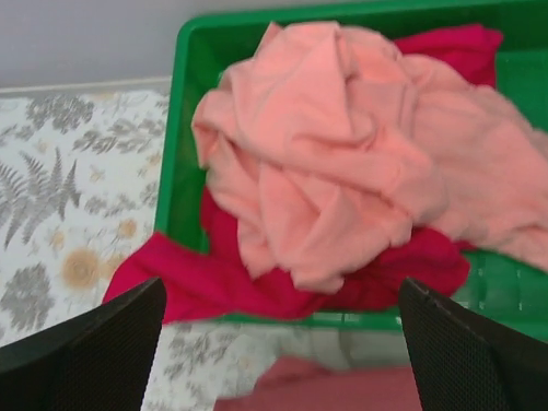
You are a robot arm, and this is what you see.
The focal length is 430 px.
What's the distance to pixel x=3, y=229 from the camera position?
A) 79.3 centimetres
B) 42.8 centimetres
B) 42.8 centimetres
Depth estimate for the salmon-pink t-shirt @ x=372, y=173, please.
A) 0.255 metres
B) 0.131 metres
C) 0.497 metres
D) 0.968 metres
A) 0.255 metres
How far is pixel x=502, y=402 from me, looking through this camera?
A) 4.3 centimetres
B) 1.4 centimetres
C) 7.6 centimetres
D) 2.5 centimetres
C) 7.6 centimetres
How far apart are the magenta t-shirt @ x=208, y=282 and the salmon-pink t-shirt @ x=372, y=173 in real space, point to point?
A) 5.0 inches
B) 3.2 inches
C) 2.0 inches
A) 5.0 inches
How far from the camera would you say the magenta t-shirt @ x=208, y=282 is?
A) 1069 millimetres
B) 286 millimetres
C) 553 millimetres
B) 286 millimetres
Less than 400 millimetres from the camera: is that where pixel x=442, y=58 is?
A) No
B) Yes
B) Yes
